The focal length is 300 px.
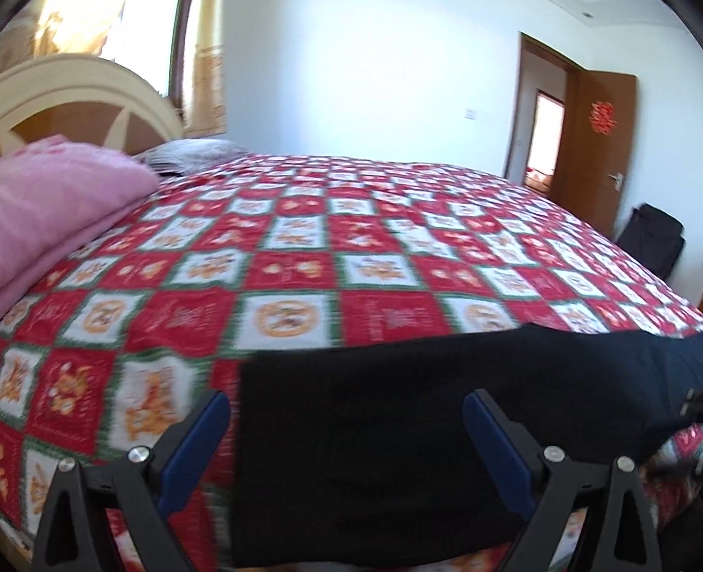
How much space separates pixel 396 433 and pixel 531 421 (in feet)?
0.329

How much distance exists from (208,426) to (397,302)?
21.6 cm

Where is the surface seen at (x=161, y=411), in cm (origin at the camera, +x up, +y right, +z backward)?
(-8.1, -12.7, -15.3)

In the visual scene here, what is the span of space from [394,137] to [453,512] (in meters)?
2.446

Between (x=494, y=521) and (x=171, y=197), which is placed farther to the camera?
(x=171, y=197)

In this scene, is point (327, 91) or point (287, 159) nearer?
point (287, 159)

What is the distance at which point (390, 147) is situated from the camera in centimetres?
219.6

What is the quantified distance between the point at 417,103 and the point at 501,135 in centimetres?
81.8

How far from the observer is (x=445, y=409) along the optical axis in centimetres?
16.1

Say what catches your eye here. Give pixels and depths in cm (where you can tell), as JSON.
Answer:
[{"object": "checked bedspread", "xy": [281, 250], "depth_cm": 36.3}, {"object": "dark pants", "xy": [401, 439], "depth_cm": 14.3}, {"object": "pink folded blanket", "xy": [40, 207]}, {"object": "headboard", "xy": [64, 96]}]

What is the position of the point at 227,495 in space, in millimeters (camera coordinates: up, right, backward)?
(-111, -66, -118)

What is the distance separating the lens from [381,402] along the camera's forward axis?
15.9 cm

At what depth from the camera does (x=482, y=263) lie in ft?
1.335

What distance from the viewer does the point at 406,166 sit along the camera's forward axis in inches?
51.65

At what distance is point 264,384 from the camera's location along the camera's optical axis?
0.534 feet

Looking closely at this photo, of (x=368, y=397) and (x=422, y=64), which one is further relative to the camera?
(x=422, y=64)

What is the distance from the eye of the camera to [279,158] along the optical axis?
1193 mm

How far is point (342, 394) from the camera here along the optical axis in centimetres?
16.0
